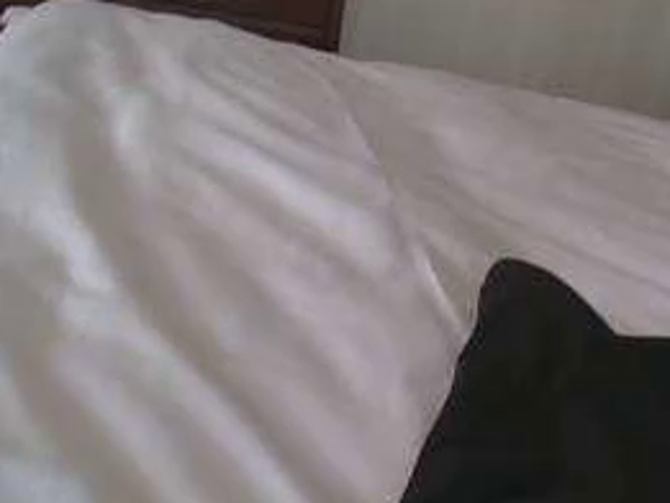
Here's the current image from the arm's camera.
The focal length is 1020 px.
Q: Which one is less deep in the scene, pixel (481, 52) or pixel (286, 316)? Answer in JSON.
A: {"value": "pixel (286, 316)"}
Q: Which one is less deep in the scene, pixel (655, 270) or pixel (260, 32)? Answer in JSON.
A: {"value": "pixel (655, 270)"}
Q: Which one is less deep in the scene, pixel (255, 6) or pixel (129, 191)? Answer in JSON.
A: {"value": "pixel (129, 191)"}
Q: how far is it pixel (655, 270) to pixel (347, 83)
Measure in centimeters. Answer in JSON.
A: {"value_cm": 60}
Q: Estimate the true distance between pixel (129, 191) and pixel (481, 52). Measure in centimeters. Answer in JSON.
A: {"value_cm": 294}
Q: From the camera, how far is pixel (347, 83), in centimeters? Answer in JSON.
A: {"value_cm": 125}
